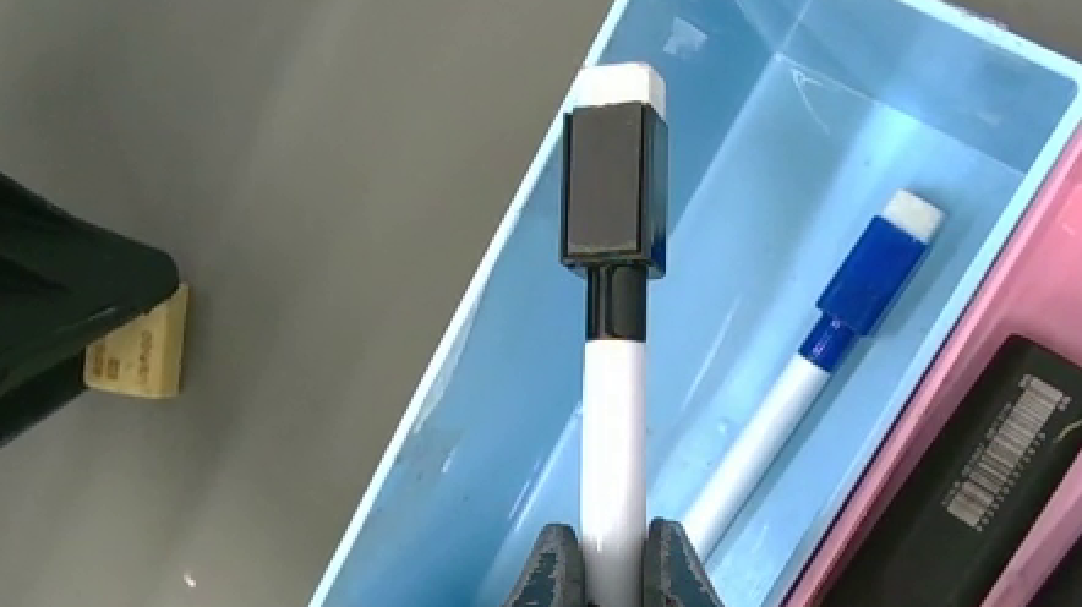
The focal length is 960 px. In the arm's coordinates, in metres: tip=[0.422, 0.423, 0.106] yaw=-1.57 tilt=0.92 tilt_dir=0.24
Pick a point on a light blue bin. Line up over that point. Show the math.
Light blue bin: pixel (828, 86)
Where the gripper would land: (717, 504)
Offset right in the image ~ 0.023 m
Offset up in the image ~ 0.094 m
Image right, in the arm's axes = (cos(yaw), sin(yaw)) = (cos(-1.57), sin(-1.57)) = (0.001, -1.000)
Image up, in the arm's axes = (-sin(yaw), cos(yaw)) = (1.000, 0.001)
Move = offset right * image right + offset up * image up = 0.023 * (0.001, -1.000) + 0.094 * (1.000, 0.001) = (0.094, -0.023) m
Target = tip + move = (0.422, 0.423) + (0.094, -0.023) = (0.516, 0.400) m
Distance to move = sqrt(0.094**2 + (-0.023)**2) = 0.097 m
Lined up before moving (within 0.02 m)? 0.097 >= 0.02, so no
